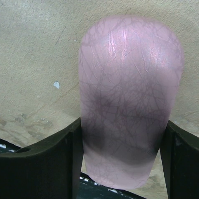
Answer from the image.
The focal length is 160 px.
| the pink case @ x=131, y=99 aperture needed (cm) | 5.9 |
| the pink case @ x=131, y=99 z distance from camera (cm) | 9.4 |
